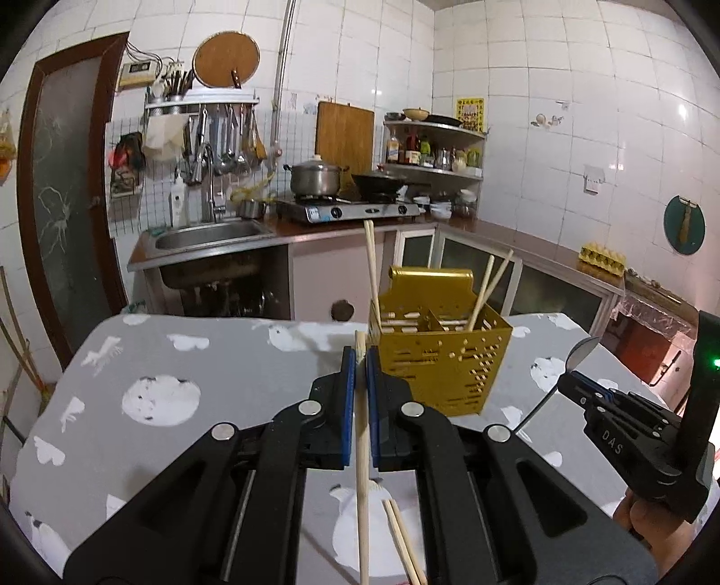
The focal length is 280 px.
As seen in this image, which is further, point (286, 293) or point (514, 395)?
point (286, 293)

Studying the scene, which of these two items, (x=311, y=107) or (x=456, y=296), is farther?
(x=311, y=107)

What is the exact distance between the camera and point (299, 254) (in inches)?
43.57

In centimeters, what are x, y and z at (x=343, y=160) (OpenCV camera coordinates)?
(-10.5, -79.9, 164.3)

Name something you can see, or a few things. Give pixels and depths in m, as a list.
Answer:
- bench (225, 360): 0.365 m

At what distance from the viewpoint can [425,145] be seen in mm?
1790

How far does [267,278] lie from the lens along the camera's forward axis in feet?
4.183

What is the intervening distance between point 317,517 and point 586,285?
1.301 meters

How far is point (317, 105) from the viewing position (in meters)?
1.402

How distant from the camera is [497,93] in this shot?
1.468m

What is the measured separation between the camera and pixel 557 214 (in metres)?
1.424

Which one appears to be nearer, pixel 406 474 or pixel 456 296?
pixel 406 474

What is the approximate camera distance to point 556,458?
22.6cm

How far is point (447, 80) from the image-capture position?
1.742 m

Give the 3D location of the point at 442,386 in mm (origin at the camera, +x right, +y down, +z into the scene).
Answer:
(91, 111, 286)

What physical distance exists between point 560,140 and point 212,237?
2031 millimetres

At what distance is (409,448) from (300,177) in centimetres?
130.0

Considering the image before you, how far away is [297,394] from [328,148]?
1566mm
